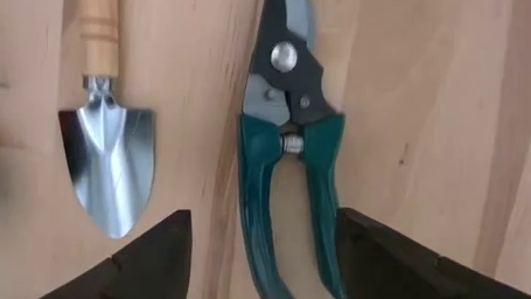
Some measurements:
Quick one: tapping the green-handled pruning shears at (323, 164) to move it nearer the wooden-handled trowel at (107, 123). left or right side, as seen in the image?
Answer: right
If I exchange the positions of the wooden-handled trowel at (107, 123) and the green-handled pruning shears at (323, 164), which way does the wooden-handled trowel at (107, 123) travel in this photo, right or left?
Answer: right
